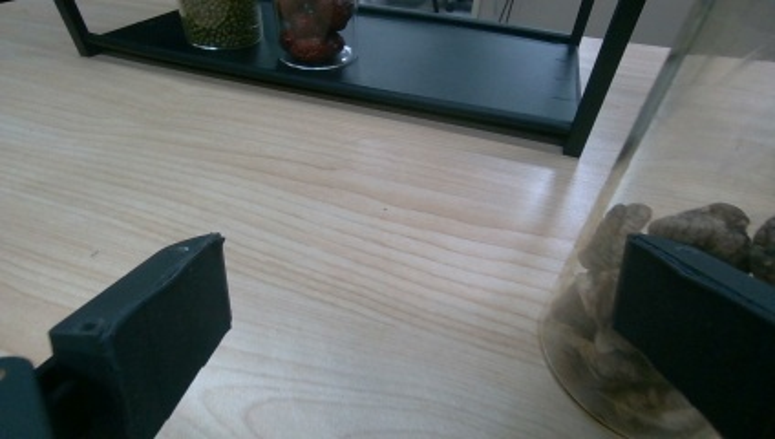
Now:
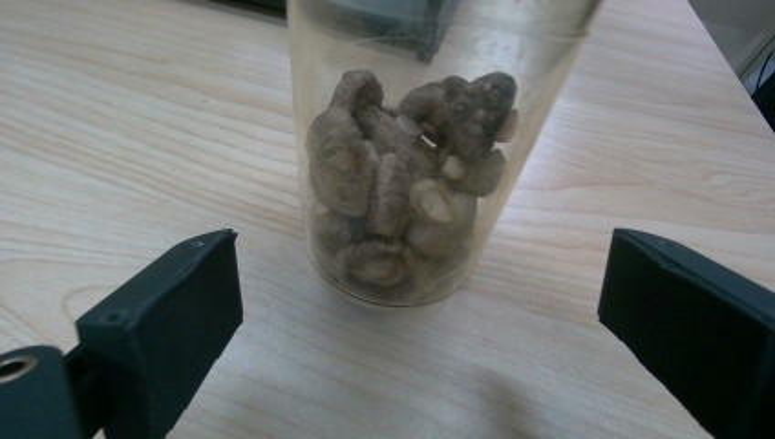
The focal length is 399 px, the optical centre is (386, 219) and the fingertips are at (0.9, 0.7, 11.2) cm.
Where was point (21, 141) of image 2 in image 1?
[234, 260]
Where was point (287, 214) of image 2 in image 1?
[518, 338]
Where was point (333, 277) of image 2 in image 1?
[600, 415]
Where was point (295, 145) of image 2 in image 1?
[493, 256]
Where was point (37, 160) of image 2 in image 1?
[254, 281]
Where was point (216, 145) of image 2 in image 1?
[415, 258]
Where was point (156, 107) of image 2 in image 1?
[342, 217]
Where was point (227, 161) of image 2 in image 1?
[434, 277]
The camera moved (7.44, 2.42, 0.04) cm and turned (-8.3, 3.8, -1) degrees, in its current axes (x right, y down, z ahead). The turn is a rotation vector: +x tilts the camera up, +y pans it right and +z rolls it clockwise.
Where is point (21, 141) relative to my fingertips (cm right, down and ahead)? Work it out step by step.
In image 1: (234, 260)
Lens distortion: small
Without the rotation = (234, 260) rotated by (8.3, -3.8, 1) degrees = (203, 199)
Parallax in x = 203 - 21 = 182 px
Pixels from centre = 203 - 386 = -183 px
Depth = (focal length × move right - pixels from centre × move ahead) / parallax = (399 × 7.44 - (-183) × 0.04) / 182 = (2968.56 - (-7.32)) / 182 = 2975.88 / 182 = 16.4 cm
Right of the camera ≈ -15.2 cm
Down from the camera ≈ -3.2 cm
Offset = (right, down, depth) - fingertips = (-15.2, -3.2, 16.4) - (0.9, 0.7, 11.2) = (-16.1, -3.9, 5.2) cm
If I closed now, would that point be between the fingertips? no
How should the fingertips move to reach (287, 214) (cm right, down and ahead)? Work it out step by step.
In image 1: (518, 338)
Lens distortion: small
Without the rotation = (518, 338) rotated by (8.3, -3.8, 1) degrees = (484, 278)
Parallax in x = 484 - 287 = 197 px
Pixels from centre = 484 - 386 = 98 px
Depth = (focal length × move right - pixels from centre × move ahead) / parallax = (399 × 7.44 - 98 × 0.04) / 197 = (2968.56 - 3.92) / 197 = 2964.64 / 197 = 15.0 cm
Right of the camera = (x - centre x) × depth / focal length = (287 - 386) × 15.0 / 399 = -3.7 cm
Down from the camera = (y - centre y) × depth / focal length = (214 - 219) × 15.0 / 399 = -0.2 cm
Offset = (right, down, depth) - fingertips = (-3.7, -0.2, 15.0) - (0.9, 0.7, 11.2) = (-4.6, -0.9, 3.8) cm
If I closed now, would that point be between the fingertips? no
